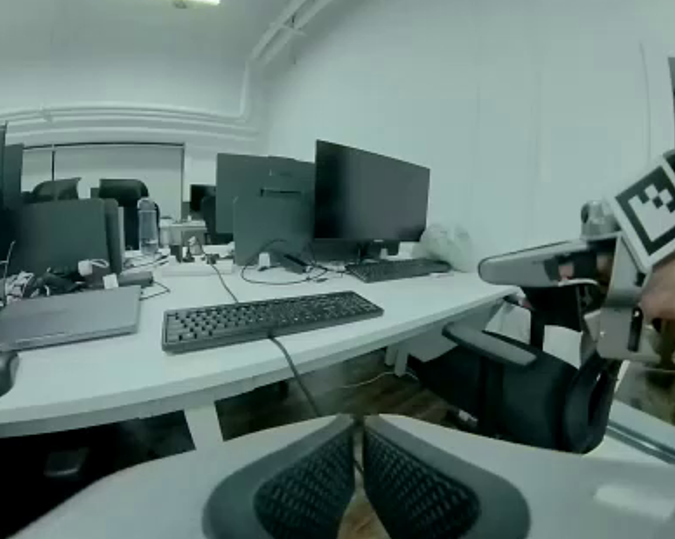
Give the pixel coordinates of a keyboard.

<268, 317>

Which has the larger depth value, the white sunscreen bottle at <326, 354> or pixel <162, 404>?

I'd need a view that shows the white sunscreen bottle, and this one doesn't.

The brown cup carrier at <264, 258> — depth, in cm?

The camera can't see the brown cup carrier from here.

